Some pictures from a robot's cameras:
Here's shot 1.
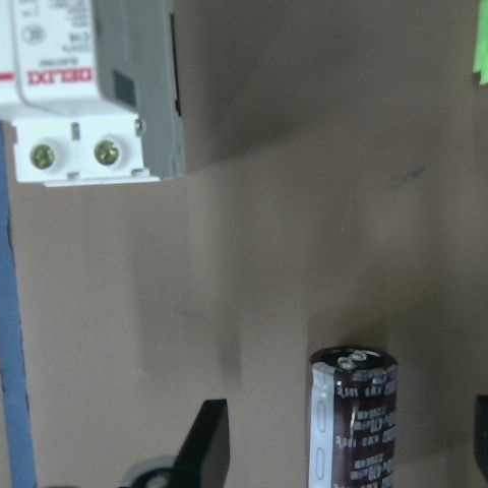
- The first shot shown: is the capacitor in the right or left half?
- Right
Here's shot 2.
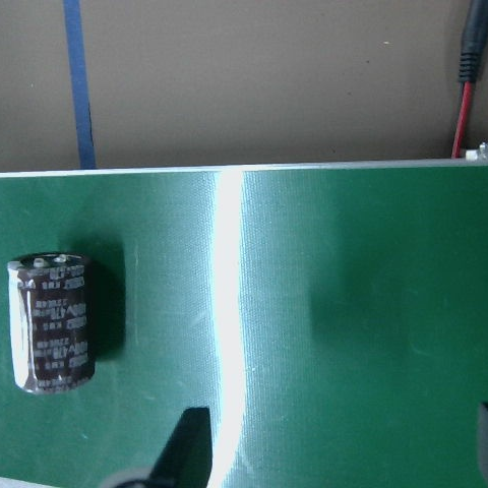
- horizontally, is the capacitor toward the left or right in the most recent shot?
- Left
